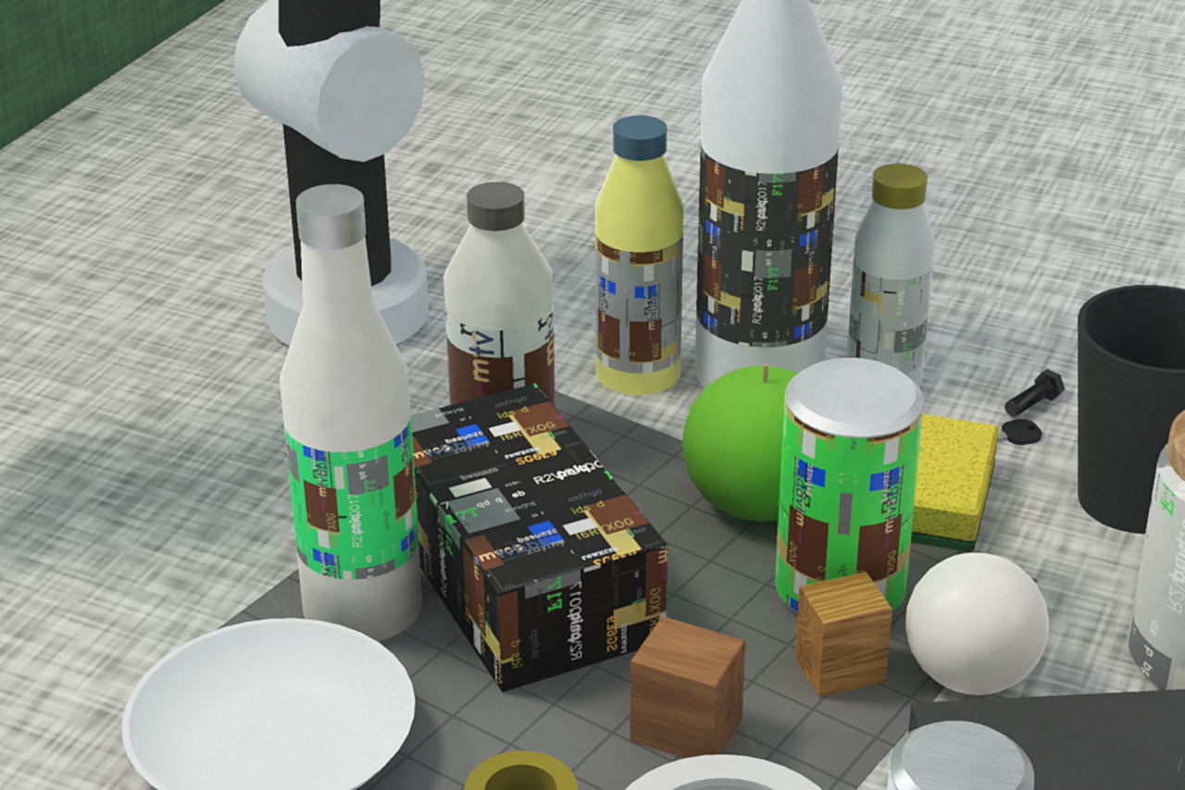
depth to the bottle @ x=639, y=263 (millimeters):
1199
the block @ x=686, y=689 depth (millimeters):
968
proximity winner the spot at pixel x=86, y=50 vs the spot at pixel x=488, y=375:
spot at pixel x=488, y=375
